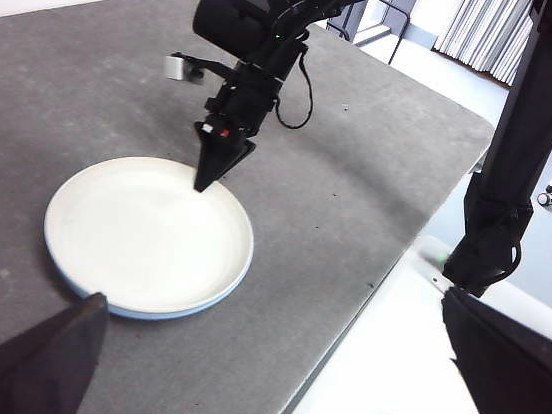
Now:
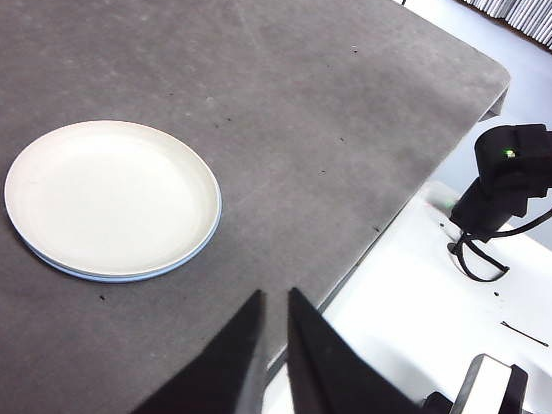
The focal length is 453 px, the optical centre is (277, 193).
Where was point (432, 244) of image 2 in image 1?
[425, 299]
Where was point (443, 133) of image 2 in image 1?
[433, 188]
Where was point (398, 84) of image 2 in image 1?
[387, 140]
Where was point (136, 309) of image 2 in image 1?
[129, 373]
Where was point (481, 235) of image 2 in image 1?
[473, 289]
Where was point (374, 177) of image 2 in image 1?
[367, 232]
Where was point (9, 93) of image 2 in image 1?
[10, 156]
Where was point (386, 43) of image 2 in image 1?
[375, 101]
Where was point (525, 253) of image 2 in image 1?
[519, 307]
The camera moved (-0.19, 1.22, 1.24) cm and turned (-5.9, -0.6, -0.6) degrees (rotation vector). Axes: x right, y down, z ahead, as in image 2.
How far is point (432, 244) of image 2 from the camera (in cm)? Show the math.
Same point in image 1: (425, 299)
Lens distortion: small
Without the rotation = (425, 299) rotated by (5.9, 0.6, 0.6) degrees = (427, 253)
Shift in y = 253 - 244 = 9 px, too small to triangulate
Estimated depth: about 56.8 cm
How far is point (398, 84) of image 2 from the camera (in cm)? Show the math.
Same point in image 1: (387, 140)
Lens distortion: small
Without the rotation = (387, 140) rotated by (5.9, 0.6, 0.6) degrees = (395, 93)
Shift in y = 93 - 84 = 9 px, too small to triangulate
Estimated depth: about 79.9 cm
